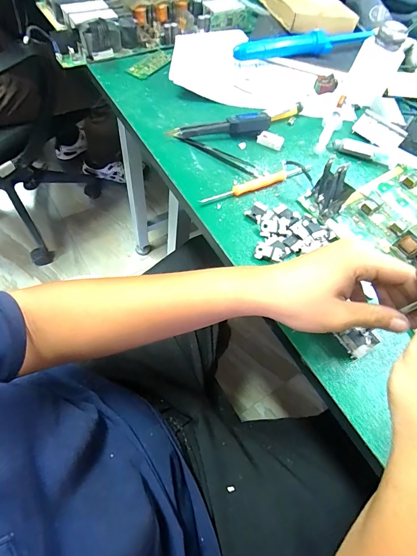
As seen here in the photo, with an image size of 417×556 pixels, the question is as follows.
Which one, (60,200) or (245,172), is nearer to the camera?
(245,172)

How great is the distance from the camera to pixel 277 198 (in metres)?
0.404

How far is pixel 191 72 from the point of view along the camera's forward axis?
48.4 centimetres

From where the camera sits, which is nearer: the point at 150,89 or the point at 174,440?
the point at 174,440

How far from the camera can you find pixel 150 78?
50.0cm

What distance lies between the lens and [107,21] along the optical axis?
1.609 ft

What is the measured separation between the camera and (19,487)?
8.72 inches

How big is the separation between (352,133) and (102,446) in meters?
0.543

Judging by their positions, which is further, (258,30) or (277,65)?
(258,30)

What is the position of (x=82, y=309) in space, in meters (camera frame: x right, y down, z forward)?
(-0.117, 0.029, 0.294)

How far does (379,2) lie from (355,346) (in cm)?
69.0

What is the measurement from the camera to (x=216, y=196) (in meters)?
0.382

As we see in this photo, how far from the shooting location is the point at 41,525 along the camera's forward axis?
0.221 metres

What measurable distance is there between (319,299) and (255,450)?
1.011 ft

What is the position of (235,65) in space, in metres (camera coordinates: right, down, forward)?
(0.047, -0.369, 0.551)

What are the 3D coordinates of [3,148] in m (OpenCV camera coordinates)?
(-0.545, -0.343, 0.842)

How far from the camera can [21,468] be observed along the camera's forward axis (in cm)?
23.6

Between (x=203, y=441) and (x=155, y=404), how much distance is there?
8.4 centimetres

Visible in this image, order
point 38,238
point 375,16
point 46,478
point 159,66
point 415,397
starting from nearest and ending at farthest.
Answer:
1. point 415,397
2. point 46,478
3. point 159,66
4. point 375,16
5. point 38,238

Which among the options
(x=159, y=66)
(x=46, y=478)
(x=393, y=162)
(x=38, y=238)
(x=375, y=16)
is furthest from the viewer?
(x=38, y=238)

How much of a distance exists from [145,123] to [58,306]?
286mm

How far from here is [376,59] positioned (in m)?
0.488

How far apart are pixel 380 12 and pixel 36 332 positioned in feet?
2.646
